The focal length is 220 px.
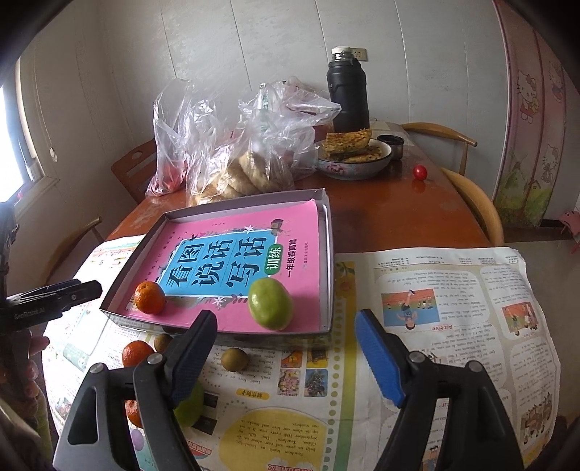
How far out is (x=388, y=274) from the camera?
23.7cm

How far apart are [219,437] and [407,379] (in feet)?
0.556

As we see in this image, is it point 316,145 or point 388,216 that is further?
point 316,145

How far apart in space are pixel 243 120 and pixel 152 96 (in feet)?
3.307

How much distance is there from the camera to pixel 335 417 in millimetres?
141

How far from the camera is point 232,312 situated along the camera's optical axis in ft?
0.744

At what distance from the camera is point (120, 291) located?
26.2 centimetres

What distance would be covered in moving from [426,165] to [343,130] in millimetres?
228

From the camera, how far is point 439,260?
0.229 m

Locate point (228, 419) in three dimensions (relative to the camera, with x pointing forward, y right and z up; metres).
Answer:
(0.151, -0.052, -0.146)

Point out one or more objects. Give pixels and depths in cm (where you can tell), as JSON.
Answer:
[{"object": "black flask", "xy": [347, 91], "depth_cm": 42.4}, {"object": "shallow box", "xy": [328, 254]}, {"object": "mandarin", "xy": [149, 297], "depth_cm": 22.4}, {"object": "green fruit", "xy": [270, 303], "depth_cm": 18.3}, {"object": "small brown fruit", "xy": [235, 359], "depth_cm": 17.6}, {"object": "stray cherry tomato", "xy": [421, 171], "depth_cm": 36.7}]

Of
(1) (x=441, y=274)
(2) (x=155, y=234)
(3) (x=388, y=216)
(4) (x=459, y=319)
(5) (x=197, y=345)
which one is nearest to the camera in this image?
(5) (x=197, y=345)

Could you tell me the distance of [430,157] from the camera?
38.44 inches

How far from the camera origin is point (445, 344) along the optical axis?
0.529ft

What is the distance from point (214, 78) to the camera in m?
0.833

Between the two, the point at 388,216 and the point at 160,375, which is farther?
the point at 388,216

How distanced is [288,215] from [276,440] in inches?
11.30

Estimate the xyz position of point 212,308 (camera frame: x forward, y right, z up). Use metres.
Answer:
(0.235, -0.084, -0.062)
